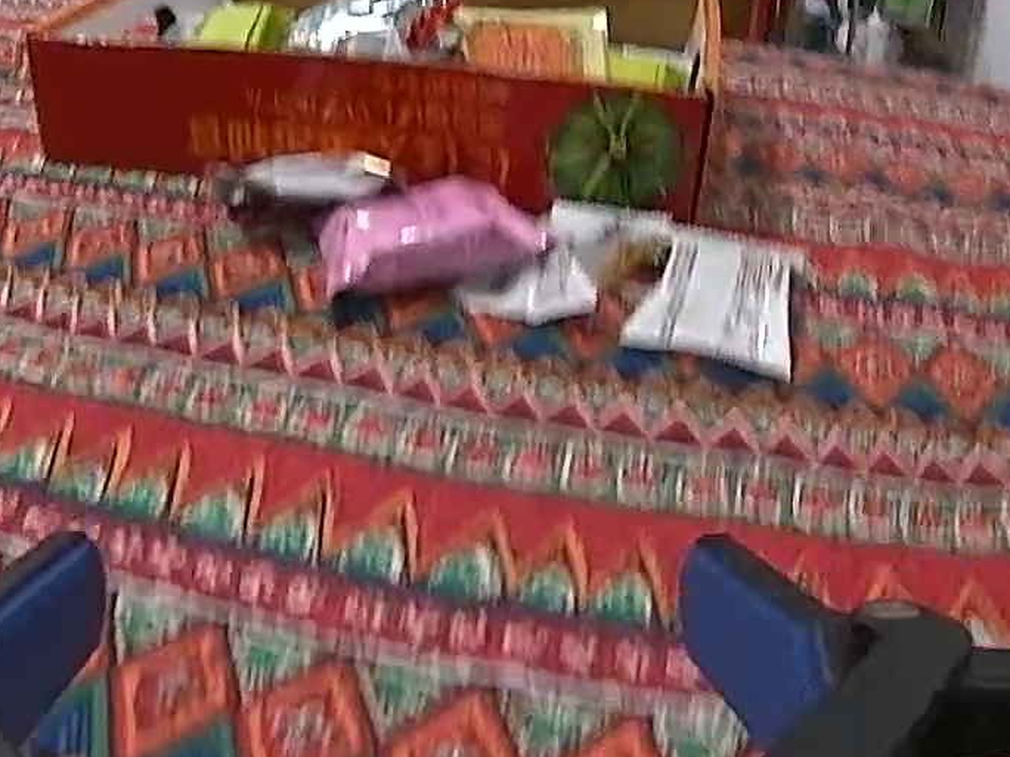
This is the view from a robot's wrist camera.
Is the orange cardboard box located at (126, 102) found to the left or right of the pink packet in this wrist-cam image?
Left
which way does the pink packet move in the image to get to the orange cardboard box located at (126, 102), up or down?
Up
